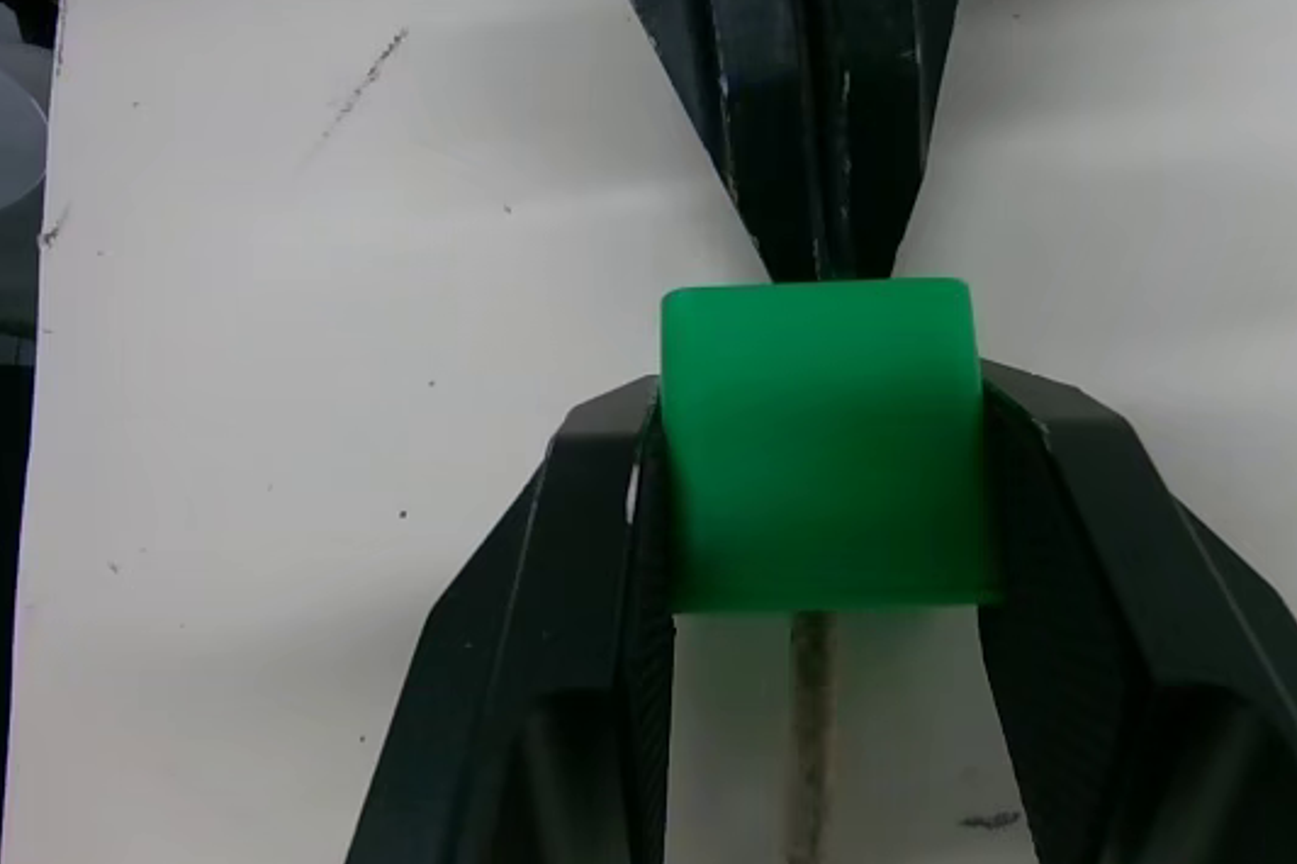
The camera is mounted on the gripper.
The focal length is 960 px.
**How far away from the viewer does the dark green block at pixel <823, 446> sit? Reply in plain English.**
The range from the camera to the dark green block at pixel <823, 446> is 80 mm.

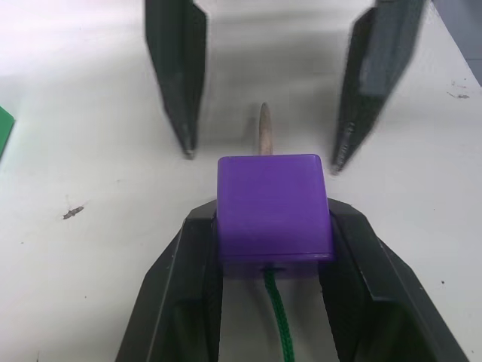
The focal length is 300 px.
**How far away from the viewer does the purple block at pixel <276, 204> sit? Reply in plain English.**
The range from the camera to the purple block at pixel <276, 204> is 74 mm.

